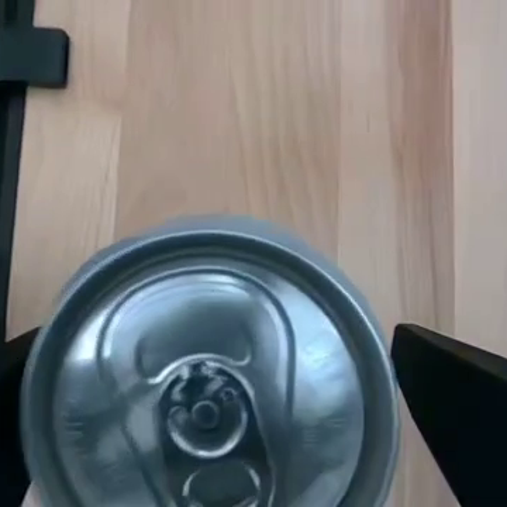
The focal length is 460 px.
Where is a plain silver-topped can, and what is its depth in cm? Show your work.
Location: (210, 386)
Opposite edges: (28, 361), (387, 361)
Span in pixels = 387 - 28 = 359 px
Physical span: about 6.2 cm
Depth = focal length * physical span / span in pixels = 460 * 6.2 / 359 = 7.9 cm
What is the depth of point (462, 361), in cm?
8.3
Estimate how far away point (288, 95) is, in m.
0.195
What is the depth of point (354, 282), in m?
0.184
